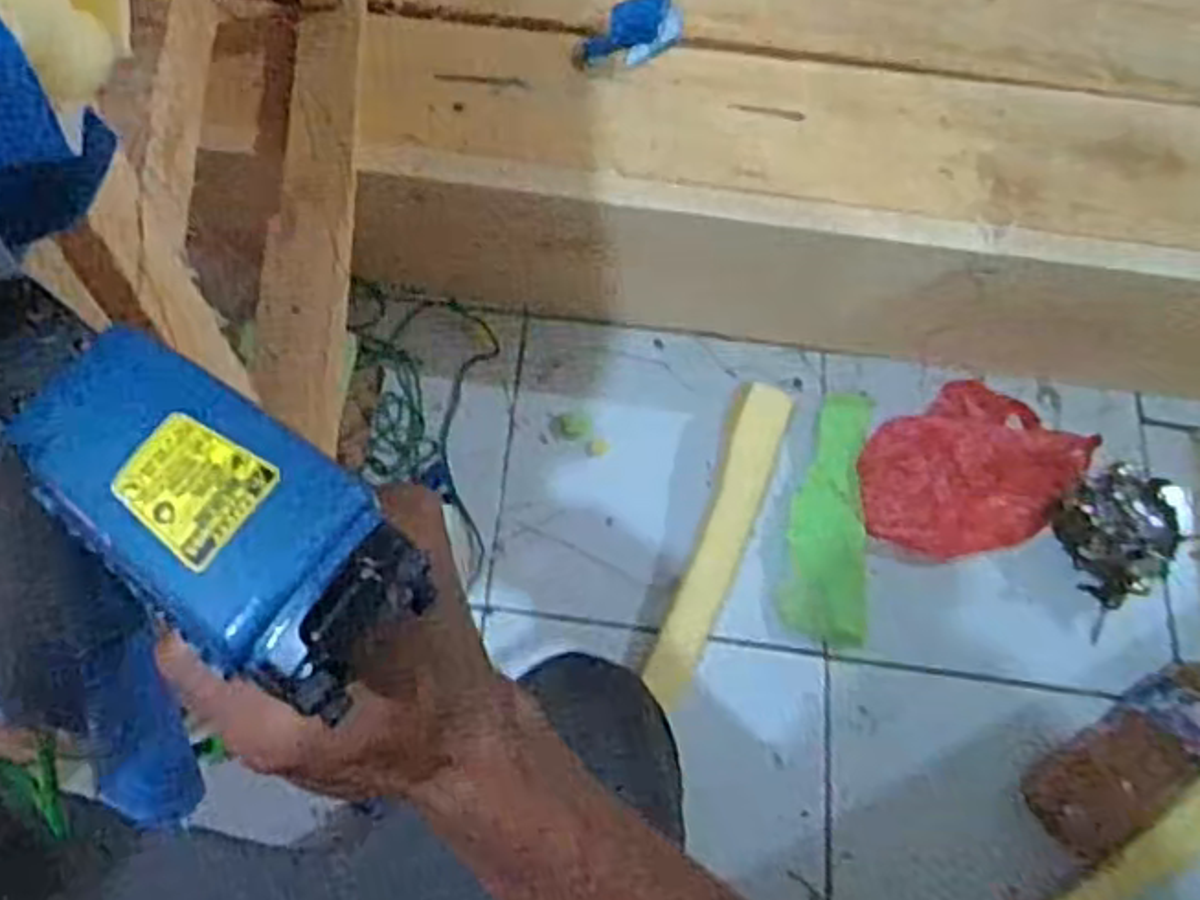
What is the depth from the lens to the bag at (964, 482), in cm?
98.3
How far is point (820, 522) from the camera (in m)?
0.950
